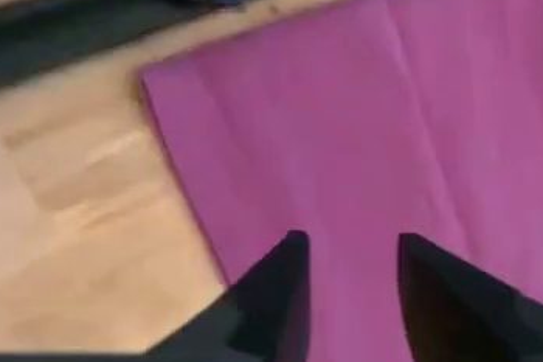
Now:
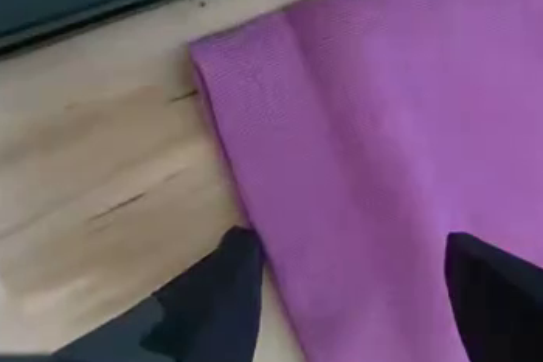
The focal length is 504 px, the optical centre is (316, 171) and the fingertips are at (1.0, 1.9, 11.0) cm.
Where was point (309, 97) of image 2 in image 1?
[210, 102]
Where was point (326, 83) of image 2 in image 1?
[223, 98]
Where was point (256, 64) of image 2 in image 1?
[179, 85]
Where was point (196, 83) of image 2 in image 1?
[143, 94]
